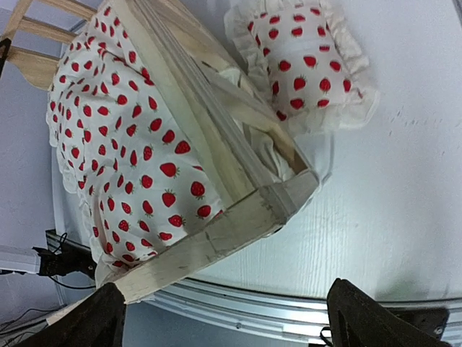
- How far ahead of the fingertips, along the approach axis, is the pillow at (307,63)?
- Estimated 274 mm.
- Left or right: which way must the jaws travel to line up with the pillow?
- I'm going with right.
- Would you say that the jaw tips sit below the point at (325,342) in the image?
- No.
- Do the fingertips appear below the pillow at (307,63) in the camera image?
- Yes.
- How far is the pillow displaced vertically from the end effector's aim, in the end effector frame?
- A correction of 90 mm up.
